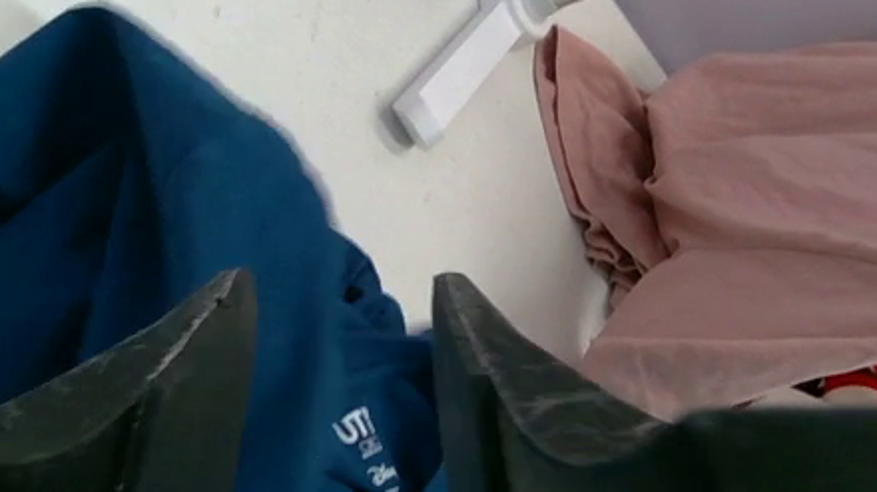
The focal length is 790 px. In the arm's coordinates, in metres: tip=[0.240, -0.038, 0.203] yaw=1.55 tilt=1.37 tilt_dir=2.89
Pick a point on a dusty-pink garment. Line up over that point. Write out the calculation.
Dusty-pink garment: at (798, 216)
Where the gripper would land: (14, 371)
Error right in the image ≈ 0.403 m
Error up in the image ≈ 0.128 m
Image right, in the arm's axes = (cos(yaw), sin(yaw)) = (cos(1.55), sin(1.55)) = (0.021, 1.000)
Image up, in the arm's axes = (-sin(yaw), cos(yaw)) = (-1.000, 0.021)
Move = error right · image right + error up · image up = 0.403 · (0.021, 1.000) + 0.128 · (-1.000, 0.021) = (-0.120, 0.406) m
Goal = tip + move = (0.240, -0.038) + (-0.120, 0.406) = (0.120, 0.368) m
Distance to move = √((-0.120)² + 0.406²) = 0.423 m
Lined up before moving (within 0.02 m)? 0.423 ≥ 0.02, so no
